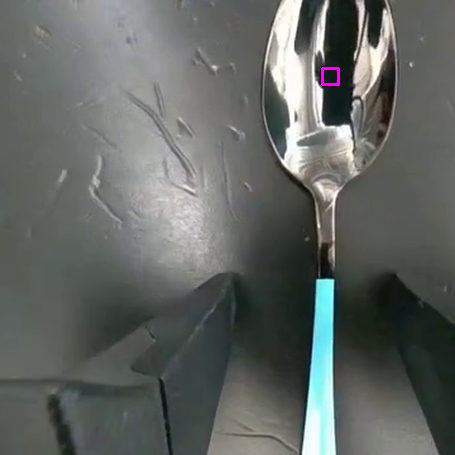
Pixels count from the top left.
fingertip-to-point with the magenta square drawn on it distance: 2 in.
